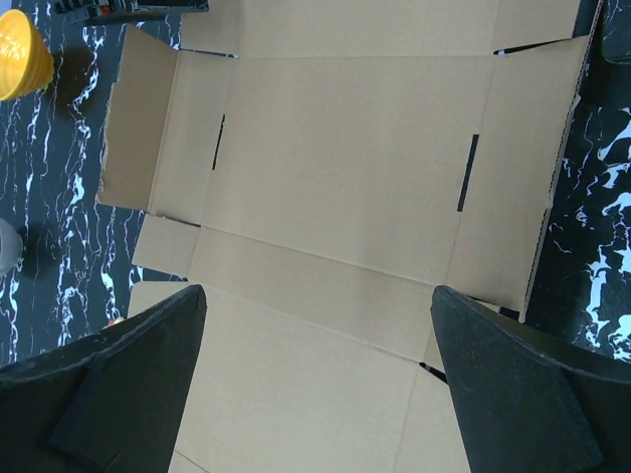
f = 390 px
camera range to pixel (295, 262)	0.36 meters
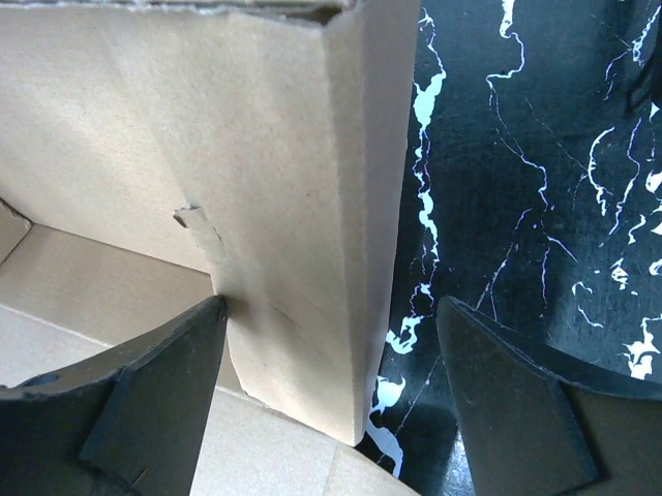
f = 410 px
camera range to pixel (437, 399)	0.21 meters
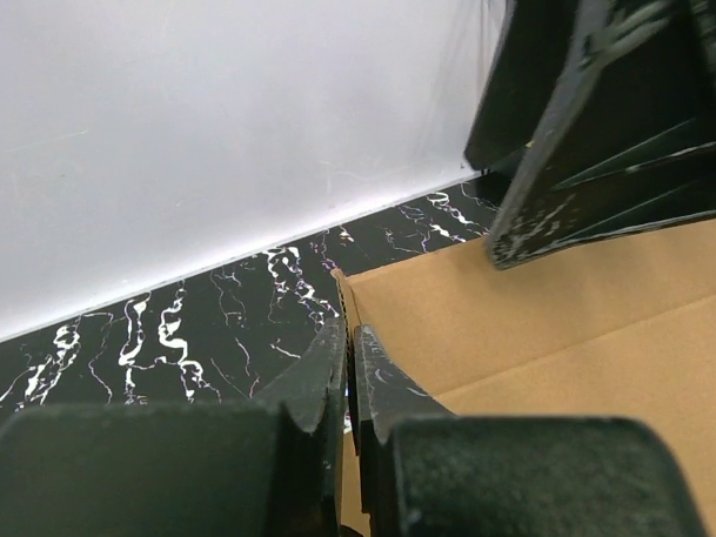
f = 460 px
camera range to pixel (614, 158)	0.14 meters
